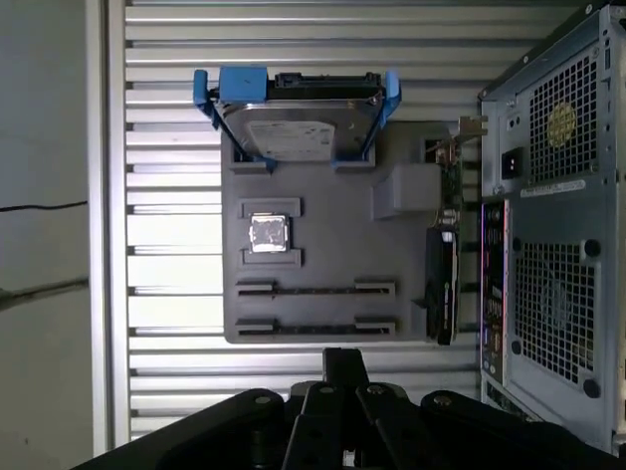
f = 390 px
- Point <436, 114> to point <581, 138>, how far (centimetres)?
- 14.3 cm
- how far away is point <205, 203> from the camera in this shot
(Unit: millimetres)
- 376 mm
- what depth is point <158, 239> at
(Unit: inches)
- 14.8 in
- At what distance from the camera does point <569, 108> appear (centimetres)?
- 26.6 cm
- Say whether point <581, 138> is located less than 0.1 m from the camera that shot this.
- No
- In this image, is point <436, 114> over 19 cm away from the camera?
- Yes
